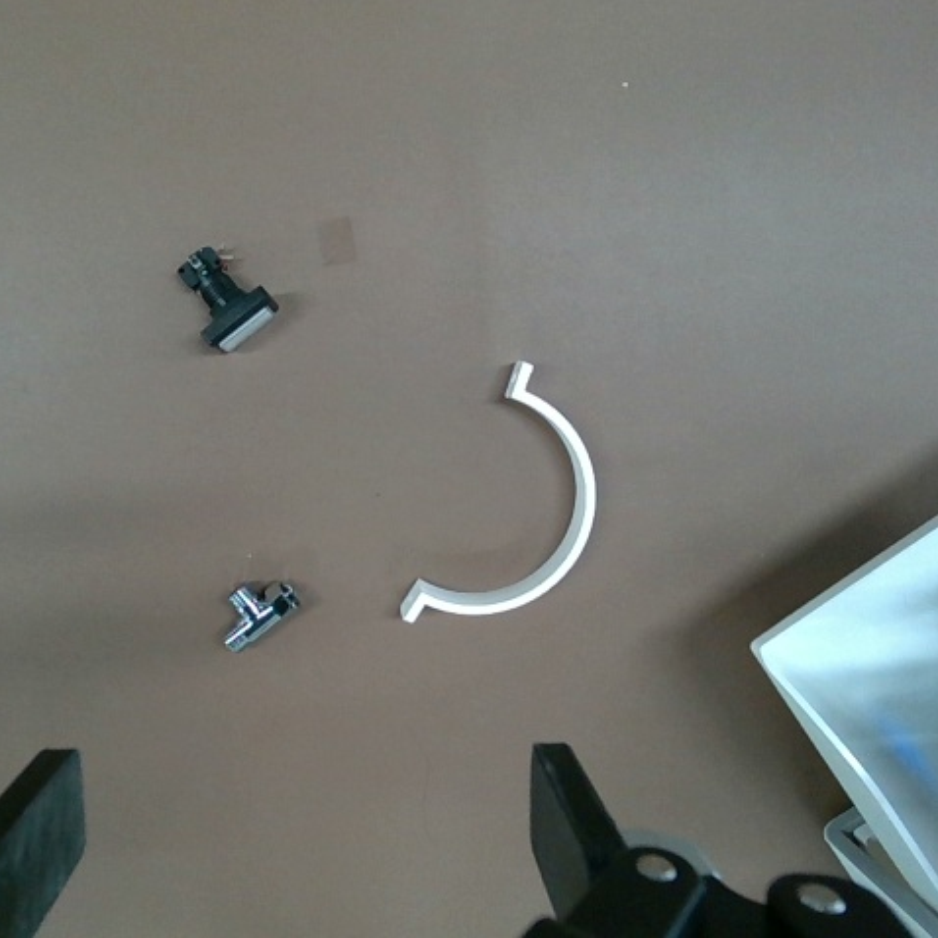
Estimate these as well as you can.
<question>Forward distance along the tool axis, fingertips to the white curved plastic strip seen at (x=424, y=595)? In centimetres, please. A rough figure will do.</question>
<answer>36</answer>
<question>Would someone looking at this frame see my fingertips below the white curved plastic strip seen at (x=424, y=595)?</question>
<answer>yes</answer>
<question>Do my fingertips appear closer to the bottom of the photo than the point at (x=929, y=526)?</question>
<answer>yes</answer>
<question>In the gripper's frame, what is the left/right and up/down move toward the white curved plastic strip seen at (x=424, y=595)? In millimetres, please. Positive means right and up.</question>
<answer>55, -52</answer>
